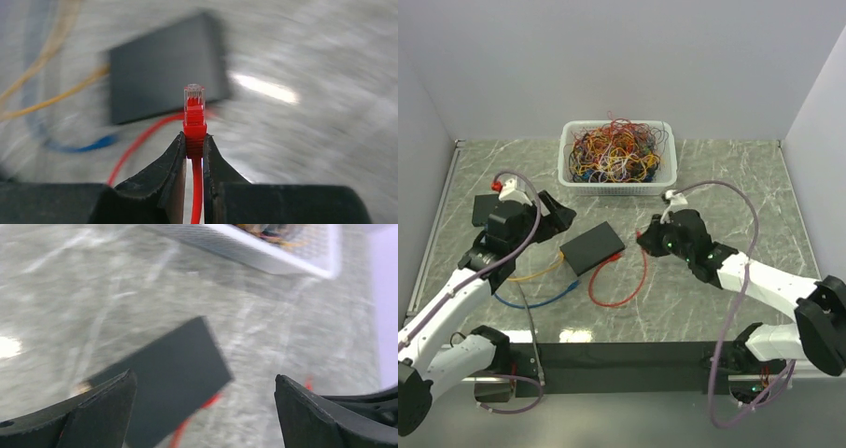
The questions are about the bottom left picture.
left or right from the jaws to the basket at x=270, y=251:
Right.
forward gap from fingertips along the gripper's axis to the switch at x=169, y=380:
8.4 centimeters.
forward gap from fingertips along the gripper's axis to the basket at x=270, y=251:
21.1 centimeters.
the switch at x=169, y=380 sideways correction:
Left: 4.8 centimeters.
